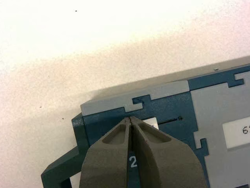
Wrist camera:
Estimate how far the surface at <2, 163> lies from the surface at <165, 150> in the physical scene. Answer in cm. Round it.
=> Roughly 24 cm in a straight line.
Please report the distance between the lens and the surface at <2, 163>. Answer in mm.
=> Depth: 222 mm.
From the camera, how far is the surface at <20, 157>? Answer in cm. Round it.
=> The depth is 22 cm.
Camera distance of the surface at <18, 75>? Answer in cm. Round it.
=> The camera is 22 cm from the surface at <18, 75>.
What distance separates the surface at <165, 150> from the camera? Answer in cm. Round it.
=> The camera is 8 cm from the surface at <165, 150>.
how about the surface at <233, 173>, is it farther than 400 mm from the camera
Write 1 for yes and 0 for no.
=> 0
